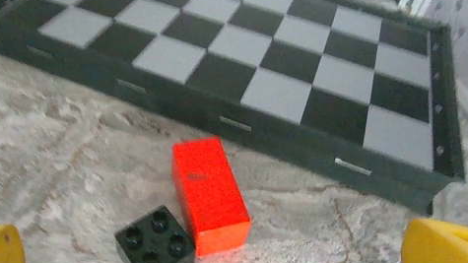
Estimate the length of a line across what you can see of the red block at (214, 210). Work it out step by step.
Physical size ≈ 6.5 cm
Endpoints: (191, 141), (227, 249)
Size in the image = √((227 − 191)² + (249 − 141)²) = 114 px
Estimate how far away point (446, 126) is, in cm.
25.1
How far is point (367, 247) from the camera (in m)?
0.228
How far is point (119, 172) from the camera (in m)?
0.249
